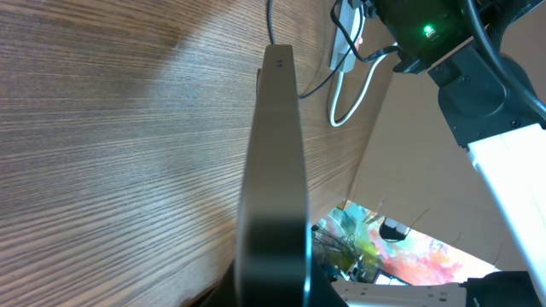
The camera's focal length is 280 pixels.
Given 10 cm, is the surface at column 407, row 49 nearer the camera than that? no
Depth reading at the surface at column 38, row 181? The surface at column 38, row 181 sits about 17.9 cm away.
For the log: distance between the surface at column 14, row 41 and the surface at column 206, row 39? Looks like 13.1 cm.
